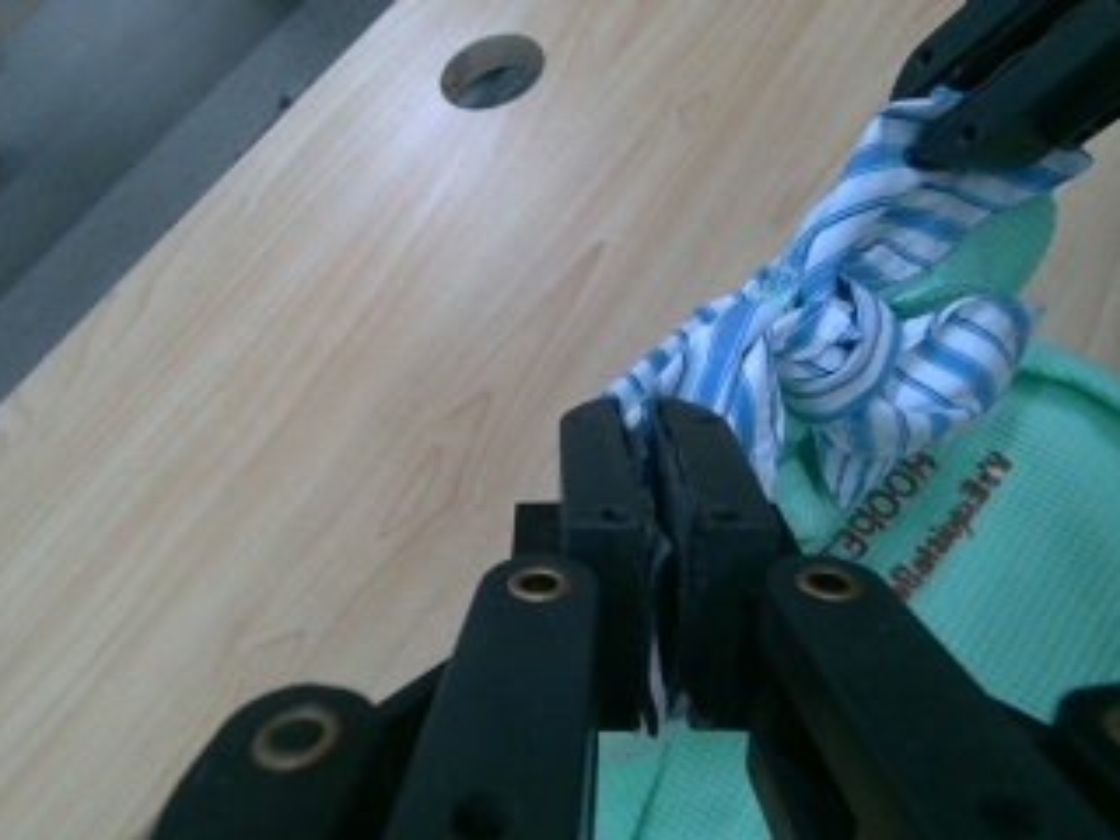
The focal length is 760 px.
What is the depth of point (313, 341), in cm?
29.2
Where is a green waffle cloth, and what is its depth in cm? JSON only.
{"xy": [1037, 533], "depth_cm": 20.3}
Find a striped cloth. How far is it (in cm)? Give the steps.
Location: (796, 355)
Edges: (798, 231), (982, 413)
Apparent size = √((982 - 798)² + (413 - 231)²) = 259 px
Real size ≈ 4.8 cm
Distance from the camera = focal length × real size / apparent size = 760 × 4.8 / 259 = 14.1 cm
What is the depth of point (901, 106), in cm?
13.3
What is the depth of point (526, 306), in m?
0.277
